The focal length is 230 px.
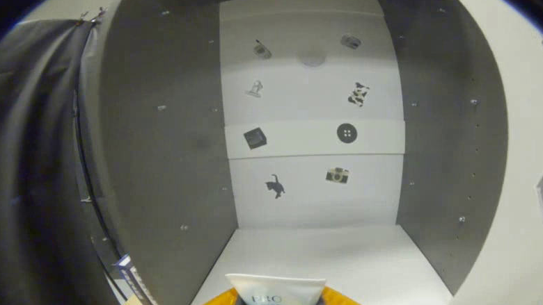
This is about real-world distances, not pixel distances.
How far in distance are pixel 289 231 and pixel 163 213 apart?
26.9 cm

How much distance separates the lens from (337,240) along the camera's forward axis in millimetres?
361

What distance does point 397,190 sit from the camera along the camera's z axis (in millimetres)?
415

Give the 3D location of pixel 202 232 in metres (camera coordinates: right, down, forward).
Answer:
(-0.104, 0.132, 0.307)

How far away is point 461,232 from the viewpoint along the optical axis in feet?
0.620

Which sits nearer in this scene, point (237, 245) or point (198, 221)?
point (198, 221)

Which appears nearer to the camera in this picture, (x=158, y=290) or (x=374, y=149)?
(x=158, y=290)

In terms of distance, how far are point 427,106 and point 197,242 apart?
0.427 metres

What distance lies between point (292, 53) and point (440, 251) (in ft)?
1.584

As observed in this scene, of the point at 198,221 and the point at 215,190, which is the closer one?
the point at 198,221

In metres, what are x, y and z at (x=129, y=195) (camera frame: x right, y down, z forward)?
(-0.134, 0.039, 0.180)

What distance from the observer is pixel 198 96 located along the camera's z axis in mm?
348

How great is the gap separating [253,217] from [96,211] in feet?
2.156

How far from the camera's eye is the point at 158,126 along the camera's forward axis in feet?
0.791

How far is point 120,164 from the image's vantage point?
0.175 metres

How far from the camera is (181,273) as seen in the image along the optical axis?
227 mm

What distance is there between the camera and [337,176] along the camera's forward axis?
43.6 cm
